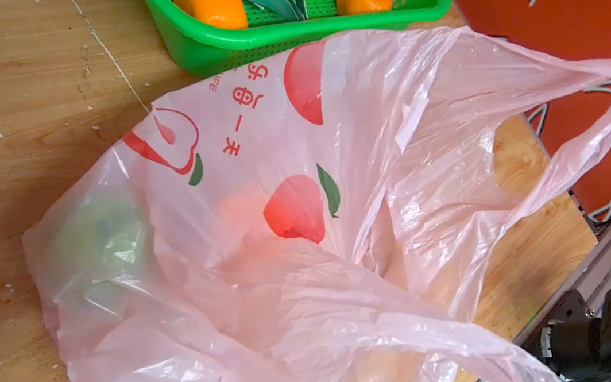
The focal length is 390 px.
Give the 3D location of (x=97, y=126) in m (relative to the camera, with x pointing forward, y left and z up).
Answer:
(0.352, 0.178, 0.051)

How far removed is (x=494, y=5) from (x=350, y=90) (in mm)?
594

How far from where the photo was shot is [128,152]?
0.879 feet

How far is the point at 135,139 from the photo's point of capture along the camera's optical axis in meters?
0.270

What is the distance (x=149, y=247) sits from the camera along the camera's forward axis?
0.255 metres

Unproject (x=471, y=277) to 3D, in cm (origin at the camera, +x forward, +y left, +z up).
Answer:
(30.3, -13.7, -6.6)

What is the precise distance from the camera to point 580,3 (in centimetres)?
58.9

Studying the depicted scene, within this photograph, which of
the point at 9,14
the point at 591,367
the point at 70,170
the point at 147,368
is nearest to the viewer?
the point at 147,368

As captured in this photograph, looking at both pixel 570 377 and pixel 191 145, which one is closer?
pixel 191 145

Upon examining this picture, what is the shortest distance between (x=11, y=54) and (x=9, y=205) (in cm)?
12.8

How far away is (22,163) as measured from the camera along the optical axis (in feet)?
1.042

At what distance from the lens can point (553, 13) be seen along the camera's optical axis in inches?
24.48

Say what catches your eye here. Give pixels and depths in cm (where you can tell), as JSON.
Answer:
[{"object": "pale pink plastic bag", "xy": [314, 238]}, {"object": "green fruit", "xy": [104, 243], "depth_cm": 25.2}]

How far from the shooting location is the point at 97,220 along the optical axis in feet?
0.835

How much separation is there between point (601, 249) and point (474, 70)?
0.499 metres

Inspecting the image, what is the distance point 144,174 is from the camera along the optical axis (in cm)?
26.3

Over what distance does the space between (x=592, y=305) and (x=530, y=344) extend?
15.7 centimetres

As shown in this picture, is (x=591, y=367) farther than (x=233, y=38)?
Yes
